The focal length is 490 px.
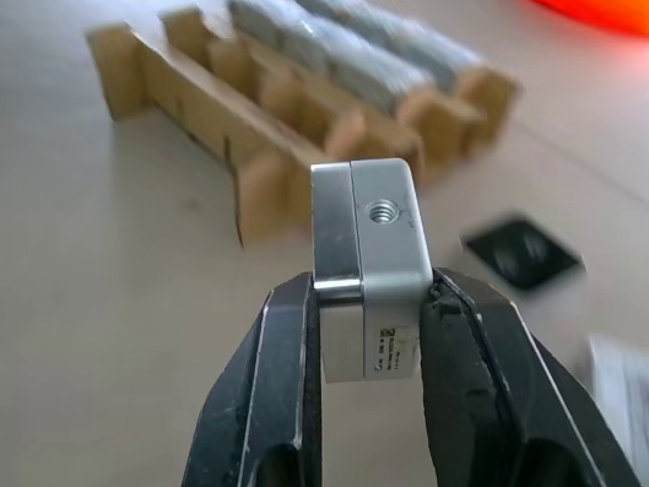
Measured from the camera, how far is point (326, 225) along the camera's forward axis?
0.100 meters

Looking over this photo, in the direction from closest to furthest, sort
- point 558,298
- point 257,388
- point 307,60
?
point 257,388, point 558,298, point 307,60

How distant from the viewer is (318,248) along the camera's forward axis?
3.79 inches

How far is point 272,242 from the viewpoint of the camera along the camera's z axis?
0.211 metres

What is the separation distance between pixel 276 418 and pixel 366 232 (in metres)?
0.046

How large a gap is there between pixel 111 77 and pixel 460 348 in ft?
0.844

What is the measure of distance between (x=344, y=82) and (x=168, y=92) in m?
0.093

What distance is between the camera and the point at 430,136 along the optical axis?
0.250m

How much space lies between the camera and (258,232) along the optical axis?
210mm

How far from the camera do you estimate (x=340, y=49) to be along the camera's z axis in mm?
242

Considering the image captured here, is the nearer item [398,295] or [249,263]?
[398,295]

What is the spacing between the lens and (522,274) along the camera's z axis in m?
0.202

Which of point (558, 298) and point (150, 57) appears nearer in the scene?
point (558, 298)

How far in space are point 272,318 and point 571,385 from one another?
0.044m

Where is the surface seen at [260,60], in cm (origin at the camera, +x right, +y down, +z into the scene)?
(-3.3, -9.5, 25.5)

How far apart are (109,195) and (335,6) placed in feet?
0.567

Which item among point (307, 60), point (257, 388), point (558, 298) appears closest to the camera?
point (257, 388)

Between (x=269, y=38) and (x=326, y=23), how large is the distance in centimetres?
3.3

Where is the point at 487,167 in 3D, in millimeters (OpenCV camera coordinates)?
(89, -41, 265)

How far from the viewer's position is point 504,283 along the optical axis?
0.648ft

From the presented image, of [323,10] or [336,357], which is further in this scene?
[323,10]

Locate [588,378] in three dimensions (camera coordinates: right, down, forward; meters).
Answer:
(0.074, 0.038, 0.135)

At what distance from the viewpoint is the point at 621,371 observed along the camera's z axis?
0.133 metres
